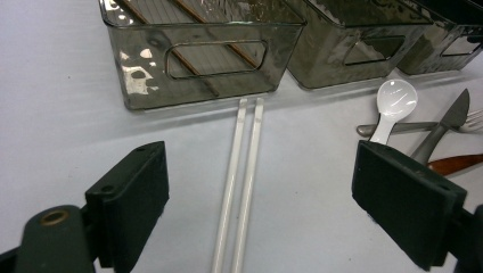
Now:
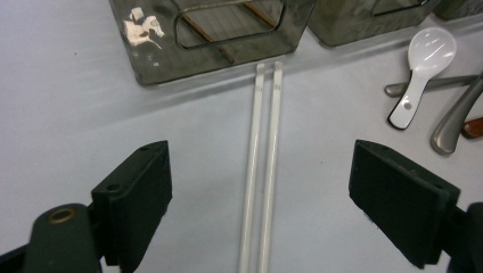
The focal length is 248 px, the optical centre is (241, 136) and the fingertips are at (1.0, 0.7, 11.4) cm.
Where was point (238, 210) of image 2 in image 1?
[212, 234]
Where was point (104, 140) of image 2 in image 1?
[84, 158]
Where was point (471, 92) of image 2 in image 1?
[432, 136]
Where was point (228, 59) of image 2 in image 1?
[213, 92]
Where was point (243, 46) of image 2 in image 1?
[228, 81]
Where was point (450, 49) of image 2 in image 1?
[412, 98]
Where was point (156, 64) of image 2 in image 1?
[145, 91]
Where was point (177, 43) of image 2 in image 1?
[166, 74]
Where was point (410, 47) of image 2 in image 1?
[378, 94]
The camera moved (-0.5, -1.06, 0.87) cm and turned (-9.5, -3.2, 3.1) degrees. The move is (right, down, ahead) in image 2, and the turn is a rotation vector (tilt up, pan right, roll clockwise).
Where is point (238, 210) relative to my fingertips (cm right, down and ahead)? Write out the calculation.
Same point in image 1: (212, 234)
Lens distortion: small
Corrected for the turn = (212, 234) rotated by (9.5, 3.2, -3.1) degrees = (231, 190)
Parallax in y = 190 - 210 = -20 px
Pixels from centre = 190 - 136 = 54 px
Depth = (focal length · move down - pixels from centre · move ahead) / parallax = (248 · (-1.06) - 54 · 0.87) / (-20) = (-262.88 - 46.98) / (-20) = -309.86 / (-20) = 15.5 cm
Right of the camera = (x - centre x) · depth / focal length = (238 - 241) · 15.5 / 248 = -0.2 cm
Down from the camera = (y - centre y) · depth / focal length = (210 - 136) · 15.5 / 248 = 4.6 cm
From the fingertips = (right, down, depth) - fingertips = (-0.2, 4.6, 15.5) - (1.0, 0.7, 11.4) = (-1.2, 3.9, 4.1) cm
Between the fingers? no
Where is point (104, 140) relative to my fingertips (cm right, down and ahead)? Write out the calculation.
Same point in image 1: (84, 158)
Lens distortion: small
Corrected for the turn = (84, 158) rotated by (9.5, 3.2, -3.1) degrees = (104, 125)
Parallax in y = 125 - 140 = -15 px
Pixels from centre = 125 - 136 = -11 px
Depth = (focal length · move down - pixels from centre · move ahead) / parallax = (248 · (-1.06) - (-11) · 0.87) / (-15) = (-262.88 - (-9.57)) / (-15) = -253.31 / (-15) = 16.9 cm
Right of the camera = (x - centre x) · depth / focal length = (104 - 241) · 16.9 / 248 = -9.3 cm
Down from the camera = (y - centre y) · depth / focal length = (140 - 136) · 16.9 / 248 = 0.3 cm
From the fingertips = (right, down, depth) - fingertips = (-9.3, 0.3, 16.9) - (1.0, 0.7, 11.4) = (-10.3, -0.4, 5.5) cm
Between the fingers? no
